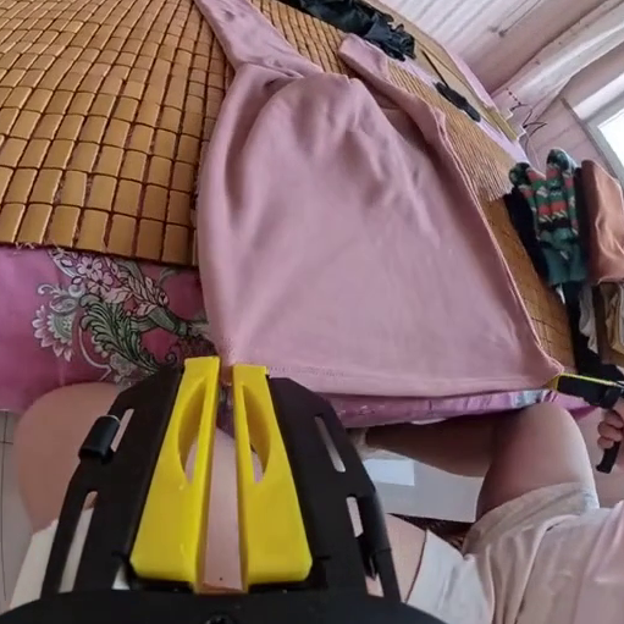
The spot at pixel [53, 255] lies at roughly 21.7 centimetres from the camera.
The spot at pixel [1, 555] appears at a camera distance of 37.9 centimetres.
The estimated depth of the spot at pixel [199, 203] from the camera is 27.6 centimetres.
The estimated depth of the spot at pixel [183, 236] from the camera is 28.8 centimetres.
